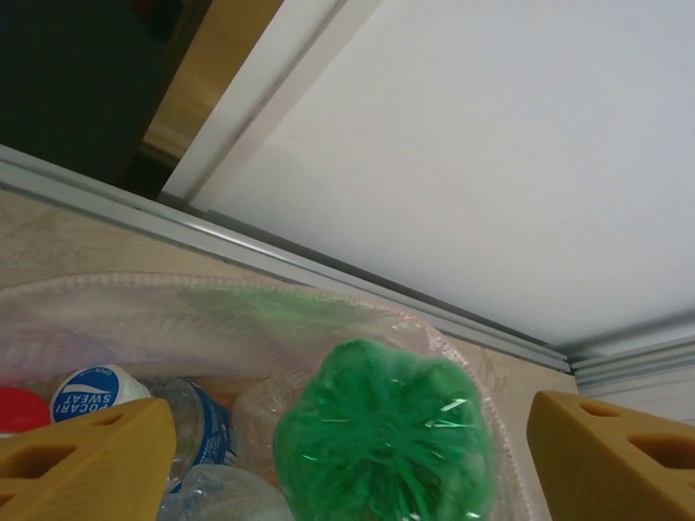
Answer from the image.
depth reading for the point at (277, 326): 18 cm
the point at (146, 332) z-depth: 15 cm
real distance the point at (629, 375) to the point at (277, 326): 102 cm
